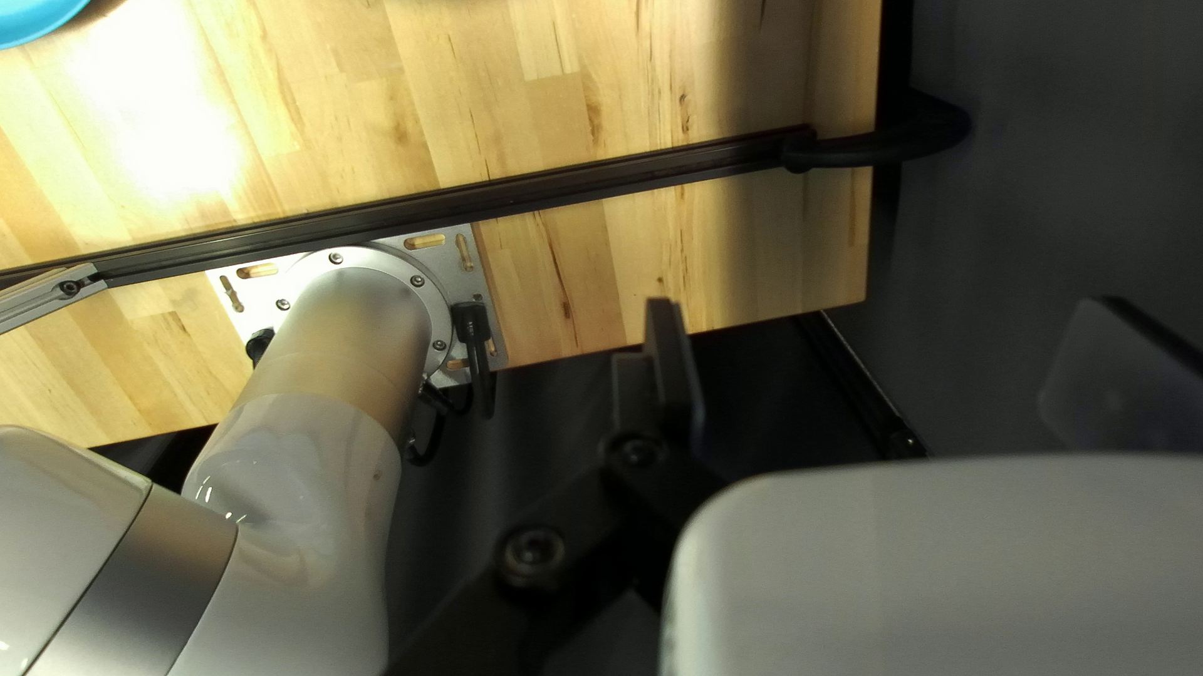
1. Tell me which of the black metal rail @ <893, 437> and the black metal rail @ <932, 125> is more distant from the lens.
Probably the black metal rail @ <893, 437>.
